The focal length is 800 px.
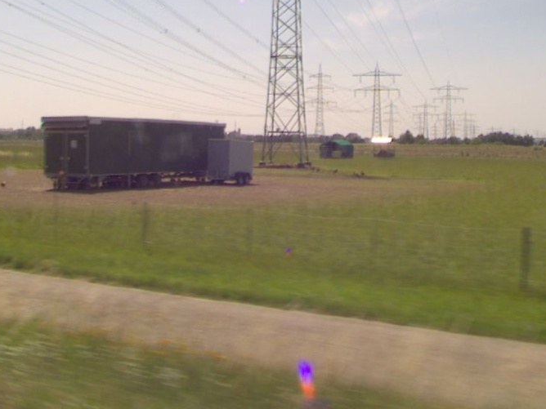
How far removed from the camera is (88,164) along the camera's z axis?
3804 cm

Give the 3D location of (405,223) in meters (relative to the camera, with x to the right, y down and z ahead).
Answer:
(3.66, 0.48, 22.55)

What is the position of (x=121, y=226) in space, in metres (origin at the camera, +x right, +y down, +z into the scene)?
(-3.94, 0.54, 20.89)

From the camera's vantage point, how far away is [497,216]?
2581 cm

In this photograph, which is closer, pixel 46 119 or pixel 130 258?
pixel 130 258

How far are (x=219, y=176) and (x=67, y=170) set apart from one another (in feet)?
30.8

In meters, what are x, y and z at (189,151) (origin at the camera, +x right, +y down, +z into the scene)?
(-4.76, -2.88, 45.02)

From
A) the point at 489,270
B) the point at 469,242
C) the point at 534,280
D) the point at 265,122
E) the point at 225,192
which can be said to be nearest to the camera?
the point at 534,280

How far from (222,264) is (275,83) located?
5750 cm

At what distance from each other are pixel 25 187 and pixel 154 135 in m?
7.05

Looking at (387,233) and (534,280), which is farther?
(387,233)

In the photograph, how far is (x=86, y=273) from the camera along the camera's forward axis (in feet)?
47.1

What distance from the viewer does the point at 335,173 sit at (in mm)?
61340

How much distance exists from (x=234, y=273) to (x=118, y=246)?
3.79 meters

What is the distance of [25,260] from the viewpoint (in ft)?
50.0

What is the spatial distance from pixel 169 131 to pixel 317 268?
29.2 m

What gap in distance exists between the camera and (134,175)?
42094 millimetres

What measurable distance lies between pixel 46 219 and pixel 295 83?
48701mm

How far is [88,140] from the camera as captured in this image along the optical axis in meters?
38.0

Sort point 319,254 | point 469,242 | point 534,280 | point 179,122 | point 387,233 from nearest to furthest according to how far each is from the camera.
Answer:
point 534,280
point 319,254
point 469,242
point 387,233
point 179,122

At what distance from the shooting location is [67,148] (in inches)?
1522

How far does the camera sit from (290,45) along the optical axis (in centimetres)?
6946
